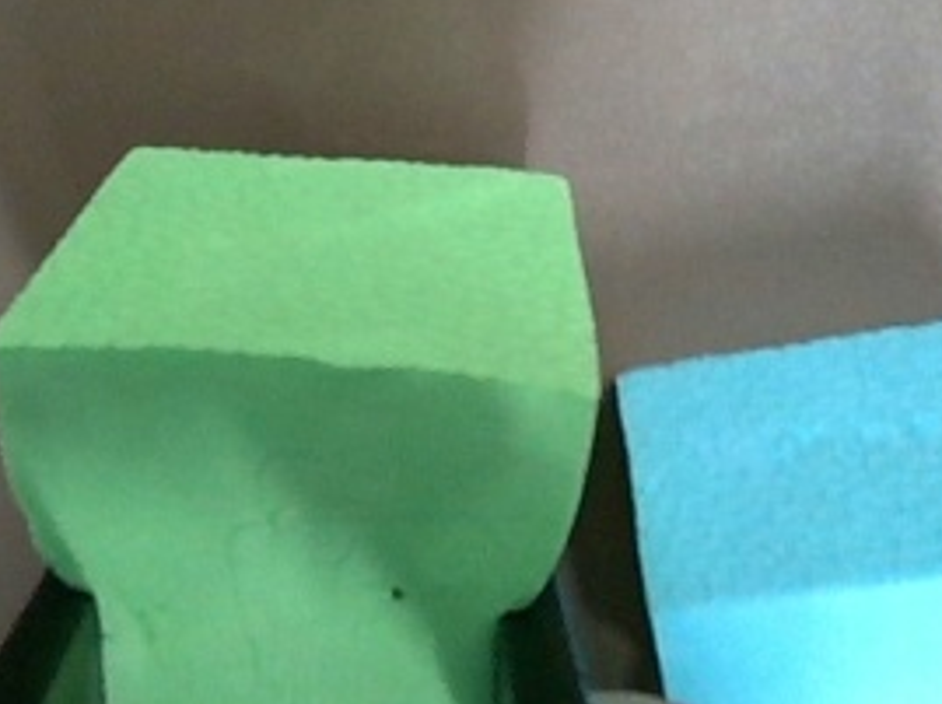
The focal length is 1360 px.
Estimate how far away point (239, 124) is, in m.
0.20
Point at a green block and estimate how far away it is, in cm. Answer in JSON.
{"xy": [295, 383], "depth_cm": 13.3}
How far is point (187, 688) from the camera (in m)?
0.15
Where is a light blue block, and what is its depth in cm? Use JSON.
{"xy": [905, 558], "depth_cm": 15.8}
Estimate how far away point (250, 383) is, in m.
0.13
